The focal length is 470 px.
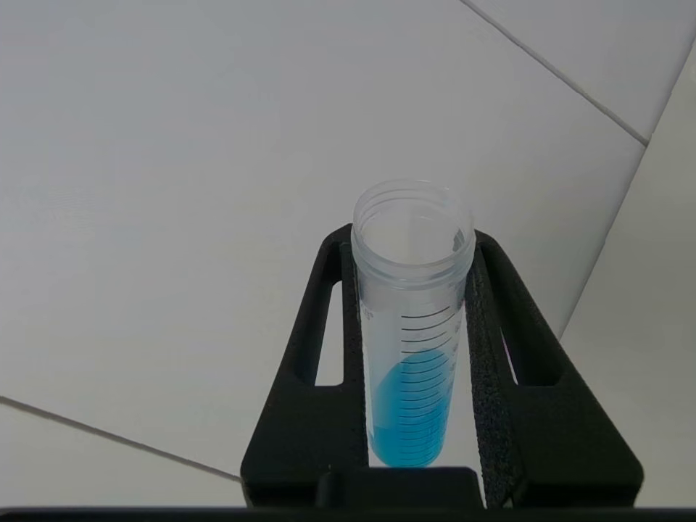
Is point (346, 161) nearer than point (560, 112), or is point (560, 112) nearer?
point (346, 161)

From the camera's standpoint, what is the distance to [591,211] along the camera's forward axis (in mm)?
414

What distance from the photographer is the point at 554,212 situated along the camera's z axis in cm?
40.1

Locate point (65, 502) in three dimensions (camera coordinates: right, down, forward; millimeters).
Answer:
(-182, 156, 309)

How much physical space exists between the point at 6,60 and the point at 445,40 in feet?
0.96

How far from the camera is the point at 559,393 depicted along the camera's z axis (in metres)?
0.07

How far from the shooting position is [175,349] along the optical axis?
321 mm

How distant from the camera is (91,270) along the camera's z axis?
30.4 centimetres

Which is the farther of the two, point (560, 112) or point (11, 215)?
point (560, 112)

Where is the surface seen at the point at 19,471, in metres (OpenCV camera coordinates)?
(-0.205, 0.132, 0.300)

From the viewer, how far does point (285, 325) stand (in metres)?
0.34

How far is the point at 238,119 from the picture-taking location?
1.058 feet

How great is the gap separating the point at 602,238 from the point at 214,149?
0.34 metres

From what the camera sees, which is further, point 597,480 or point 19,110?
point 19,110

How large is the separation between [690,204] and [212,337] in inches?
14.84

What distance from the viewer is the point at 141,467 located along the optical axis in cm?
32.0

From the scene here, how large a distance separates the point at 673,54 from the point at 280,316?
42.9 cm

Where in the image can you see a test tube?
(411,326)
